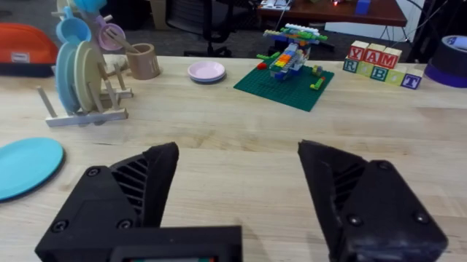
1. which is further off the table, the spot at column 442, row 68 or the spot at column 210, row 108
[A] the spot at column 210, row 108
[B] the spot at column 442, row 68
[B]
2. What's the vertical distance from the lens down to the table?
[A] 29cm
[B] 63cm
[A]
